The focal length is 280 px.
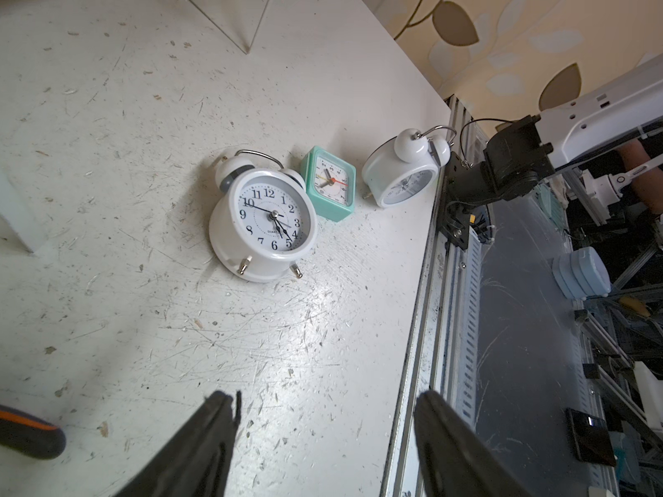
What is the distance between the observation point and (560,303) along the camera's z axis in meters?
0.637

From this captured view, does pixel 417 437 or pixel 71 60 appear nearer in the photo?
pixel 417 437

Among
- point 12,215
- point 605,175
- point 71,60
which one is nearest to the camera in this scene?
point 12,215

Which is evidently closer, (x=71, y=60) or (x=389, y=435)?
(x=71, y=60)

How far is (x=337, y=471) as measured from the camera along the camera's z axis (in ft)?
0.778

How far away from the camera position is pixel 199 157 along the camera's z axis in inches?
9.87

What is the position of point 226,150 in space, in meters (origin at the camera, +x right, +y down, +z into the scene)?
(-0.103, -0.090, 0.269)

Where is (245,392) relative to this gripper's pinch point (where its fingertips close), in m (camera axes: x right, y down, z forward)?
(-0.066, 0.055, 0.119)

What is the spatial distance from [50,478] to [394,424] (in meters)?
0.264

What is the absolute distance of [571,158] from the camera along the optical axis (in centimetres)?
36.3

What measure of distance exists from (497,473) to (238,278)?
0.213 m

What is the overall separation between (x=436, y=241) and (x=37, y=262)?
437mm

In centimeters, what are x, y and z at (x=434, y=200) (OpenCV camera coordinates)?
(17.1, -7.5, 47.0)

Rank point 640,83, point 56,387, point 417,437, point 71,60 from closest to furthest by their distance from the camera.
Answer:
point 417,437 < point 56,387 < point 71,60 < point 640,83

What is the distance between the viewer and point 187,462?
0.064 meters

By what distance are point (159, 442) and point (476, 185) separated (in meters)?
0.475

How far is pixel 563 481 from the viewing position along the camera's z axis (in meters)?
0.424

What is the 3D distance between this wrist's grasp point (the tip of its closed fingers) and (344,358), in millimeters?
188

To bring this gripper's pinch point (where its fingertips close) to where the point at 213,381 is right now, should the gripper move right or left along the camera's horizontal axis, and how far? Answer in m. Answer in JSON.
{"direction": "left", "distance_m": 0.086}

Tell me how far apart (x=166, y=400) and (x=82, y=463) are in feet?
0.154

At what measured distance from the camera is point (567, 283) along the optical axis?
0.651 m

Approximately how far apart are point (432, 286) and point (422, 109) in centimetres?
34.1

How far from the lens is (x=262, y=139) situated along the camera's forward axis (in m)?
0.298

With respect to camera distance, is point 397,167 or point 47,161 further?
point 397,167

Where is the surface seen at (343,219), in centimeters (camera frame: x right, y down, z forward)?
(1.4, -3.3, 33.3)

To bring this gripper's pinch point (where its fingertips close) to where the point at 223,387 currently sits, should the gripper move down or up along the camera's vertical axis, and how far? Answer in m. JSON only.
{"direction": "down", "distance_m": 0.047}

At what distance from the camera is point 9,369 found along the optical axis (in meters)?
0.149
